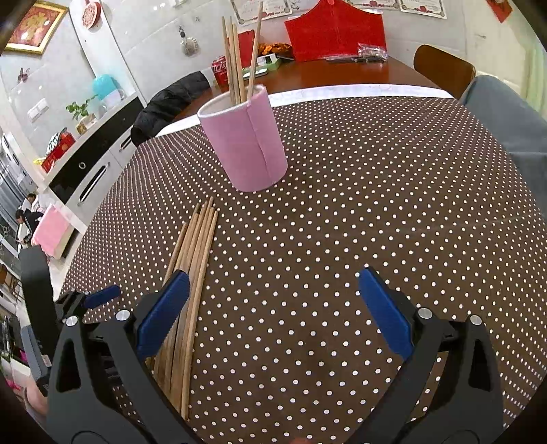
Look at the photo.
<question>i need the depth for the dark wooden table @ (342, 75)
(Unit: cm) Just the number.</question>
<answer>48.6</answer>
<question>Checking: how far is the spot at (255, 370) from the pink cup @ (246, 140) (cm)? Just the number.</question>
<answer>21.0</answer>
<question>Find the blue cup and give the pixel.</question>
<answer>not found</answer>
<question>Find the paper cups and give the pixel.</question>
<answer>not visible</answer>
